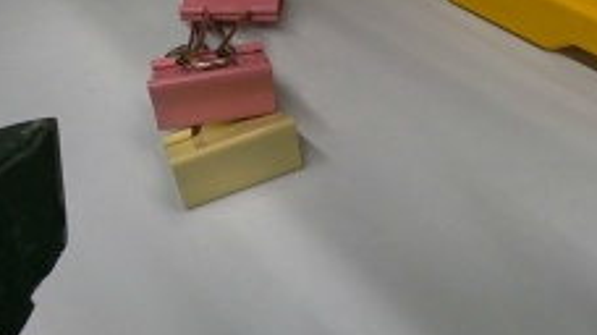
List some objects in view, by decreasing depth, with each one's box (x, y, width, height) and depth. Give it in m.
pink binder clip: [147, 42, 131, 86]; 0.188 m
yellow binder clip: [165, 113, 139, 96]; 0.179 m

